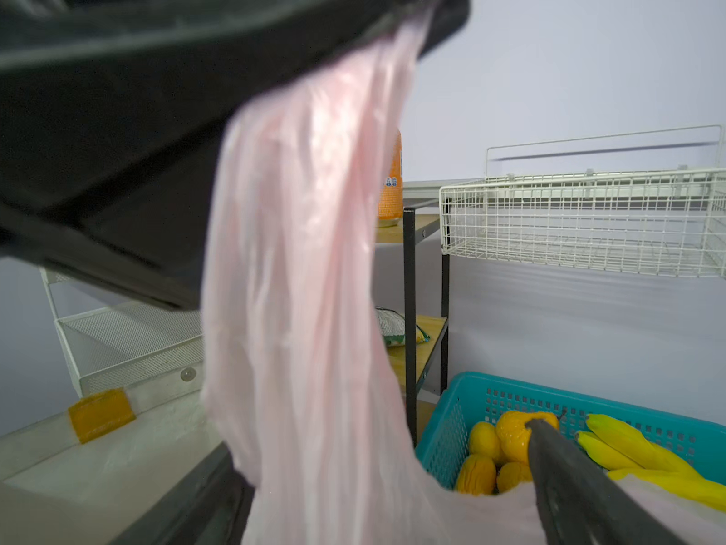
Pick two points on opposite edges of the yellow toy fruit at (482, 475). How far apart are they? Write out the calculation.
True size ≈ 4.7 cm
Edges: (459, 472), (495, 477)
Apparent size = √((495 - 459)² + (477 - 472)²) = 36 px
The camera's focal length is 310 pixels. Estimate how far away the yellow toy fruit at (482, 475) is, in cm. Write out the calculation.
Distance = focal length × true size / apparent size = 310 × 4.7 / 36 = 40.5 cm
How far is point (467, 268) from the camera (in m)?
0.575
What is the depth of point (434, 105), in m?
0.537
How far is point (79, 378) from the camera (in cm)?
38.9
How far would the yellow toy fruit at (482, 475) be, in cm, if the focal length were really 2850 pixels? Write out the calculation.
Distance = focal length × true size / apparent size = 2850 × 4.7 / 36 = 372.1 cm
